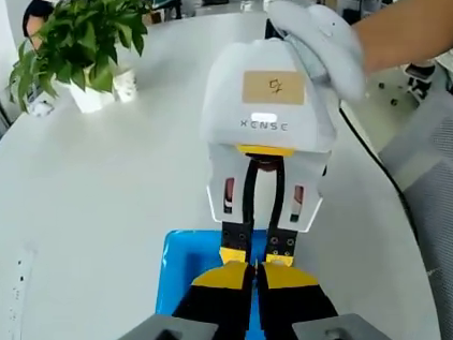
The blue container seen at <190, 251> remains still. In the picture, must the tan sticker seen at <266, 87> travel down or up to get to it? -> down
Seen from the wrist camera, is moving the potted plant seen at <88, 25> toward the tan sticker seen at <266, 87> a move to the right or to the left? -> right
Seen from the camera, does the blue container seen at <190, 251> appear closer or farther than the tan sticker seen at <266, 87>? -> farther
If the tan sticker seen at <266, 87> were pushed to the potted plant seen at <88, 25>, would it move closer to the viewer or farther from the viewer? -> farther
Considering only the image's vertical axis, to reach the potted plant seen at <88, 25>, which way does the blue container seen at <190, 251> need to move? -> up
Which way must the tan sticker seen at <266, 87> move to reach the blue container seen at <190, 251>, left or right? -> left
